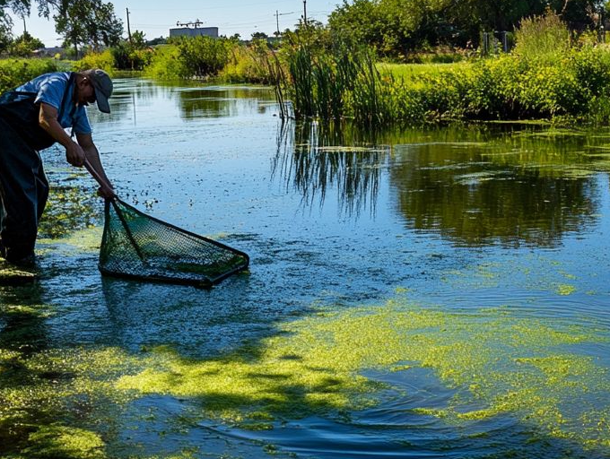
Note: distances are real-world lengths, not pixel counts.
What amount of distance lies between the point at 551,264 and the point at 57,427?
4173 millimetres

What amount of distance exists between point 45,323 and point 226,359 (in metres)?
1.37

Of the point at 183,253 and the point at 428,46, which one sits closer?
the point at 183,253

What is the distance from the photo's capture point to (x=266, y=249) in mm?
7976

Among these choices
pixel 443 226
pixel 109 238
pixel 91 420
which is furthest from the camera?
pixel 443 226

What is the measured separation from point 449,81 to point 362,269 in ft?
44.3

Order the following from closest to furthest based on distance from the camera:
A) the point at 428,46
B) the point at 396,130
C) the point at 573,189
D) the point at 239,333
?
the point at 239,333, the point at 573,189, the point at 396,130, the point at 428,46

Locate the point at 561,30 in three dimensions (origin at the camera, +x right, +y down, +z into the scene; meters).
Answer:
(5.80, -4.51, 21.49)

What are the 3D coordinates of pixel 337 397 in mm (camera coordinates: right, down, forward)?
(155, 789, 4529)

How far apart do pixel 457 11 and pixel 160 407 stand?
162 ft

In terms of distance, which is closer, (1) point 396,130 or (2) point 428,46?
(1) point 396,130

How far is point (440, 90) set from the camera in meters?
20.0

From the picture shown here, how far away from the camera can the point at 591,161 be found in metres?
13.1

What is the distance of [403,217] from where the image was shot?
31.0 ft

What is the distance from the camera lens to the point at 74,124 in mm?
6985

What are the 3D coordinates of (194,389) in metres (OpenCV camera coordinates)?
(-0.53, 0.77, 4.66)

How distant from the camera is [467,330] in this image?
218 inches

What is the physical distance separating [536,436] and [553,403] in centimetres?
39

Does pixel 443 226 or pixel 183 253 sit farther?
pixel 443 226

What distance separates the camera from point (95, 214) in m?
9.73

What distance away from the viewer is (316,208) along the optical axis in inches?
401

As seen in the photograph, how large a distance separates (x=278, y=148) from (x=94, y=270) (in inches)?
372

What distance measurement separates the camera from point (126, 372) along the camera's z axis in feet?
16.2
